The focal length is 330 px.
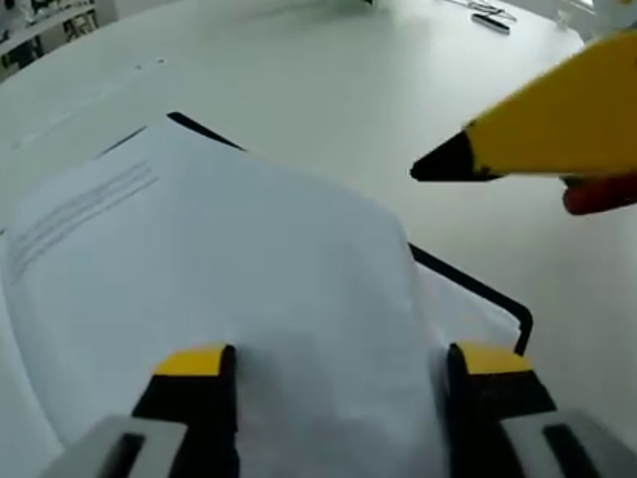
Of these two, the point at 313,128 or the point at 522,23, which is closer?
the point at 313,128

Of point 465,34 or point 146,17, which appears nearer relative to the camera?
point 465,34

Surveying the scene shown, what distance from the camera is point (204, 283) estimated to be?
0.148 meters

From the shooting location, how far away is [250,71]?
1.058ft

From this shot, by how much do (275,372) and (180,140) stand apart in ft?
0.615

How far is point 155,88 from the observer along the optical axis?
30.5 centimetres

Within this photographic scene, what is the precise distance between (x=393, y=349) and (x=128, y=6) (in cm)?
283.6

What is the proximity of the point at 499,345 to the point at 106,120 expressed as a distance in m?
0.368

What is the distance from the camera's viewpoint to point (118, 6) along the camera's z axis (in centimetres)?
163.9

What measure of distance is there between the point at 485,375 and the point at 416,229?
109 mm

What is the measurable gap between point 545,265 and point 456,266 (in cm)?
6.3

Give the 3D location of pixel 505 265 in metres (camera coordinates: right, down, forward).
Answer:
(0.107, 0.018, 0.164)

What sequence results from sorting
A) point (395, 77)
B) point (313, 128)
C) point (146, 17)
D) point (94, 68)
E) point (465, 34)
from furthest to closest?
point (146, 17) → point (465, 34) → point (94, 68) → point (395, 77) → point (313, 128)

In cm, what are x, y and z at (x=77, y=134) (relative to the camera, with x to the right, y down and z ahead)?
(-25.1, -9.7, 25.2)

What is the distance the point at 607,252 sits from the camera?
16.5 cm

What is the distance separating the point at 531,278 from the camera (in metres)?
0.157

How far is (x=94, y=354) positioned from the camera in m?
0.120

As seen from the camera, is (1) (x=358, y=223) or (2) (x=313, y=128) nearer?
(1) (x=358, y=223)

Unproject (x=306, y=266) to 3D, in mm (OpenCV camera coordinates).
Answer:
(-6, 13, 153)

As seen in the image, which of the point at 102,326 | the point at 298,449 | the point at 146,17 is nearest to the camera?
the point at 298,449

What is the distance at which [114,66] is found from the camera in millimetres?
371

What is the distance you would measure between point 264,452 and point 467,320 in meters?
0.101

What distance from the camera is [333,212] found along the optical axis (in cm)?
17.4
